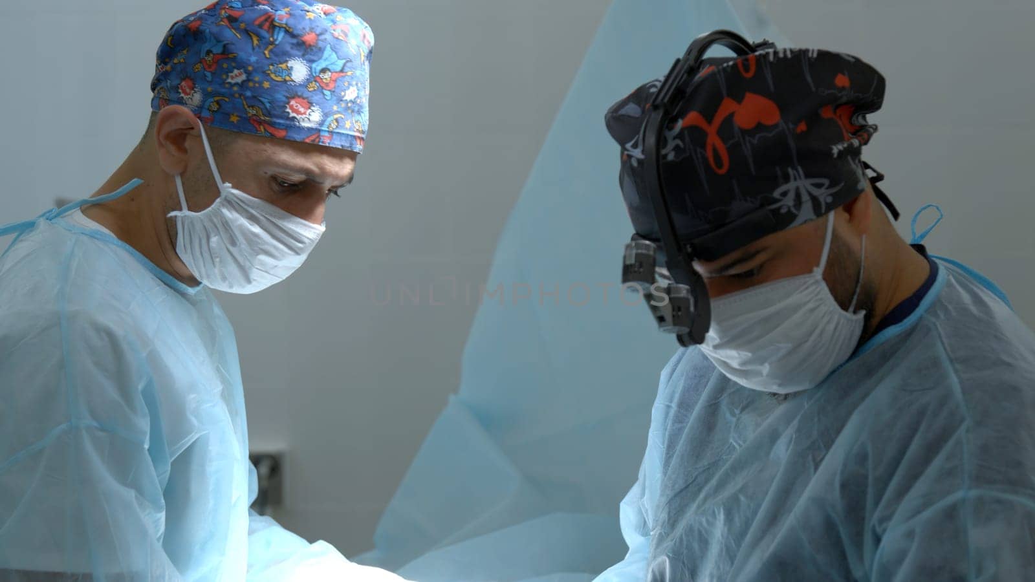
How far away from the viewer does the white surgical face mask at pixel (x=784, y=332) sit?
~108.2 cm
